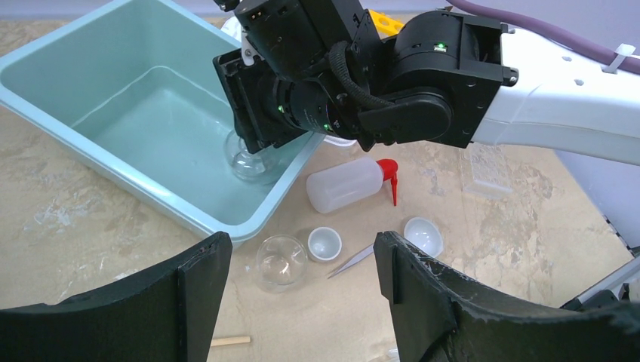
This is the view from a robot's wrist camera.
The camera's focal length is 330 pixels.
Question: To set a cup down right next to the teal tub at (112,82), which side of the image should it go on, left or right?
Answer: left

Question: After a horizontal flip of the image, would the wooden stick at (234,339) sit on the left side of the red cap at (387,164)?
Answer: no

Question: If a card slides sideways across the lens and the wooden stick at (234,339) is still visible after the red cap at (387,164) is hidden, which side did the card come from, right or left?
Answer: right

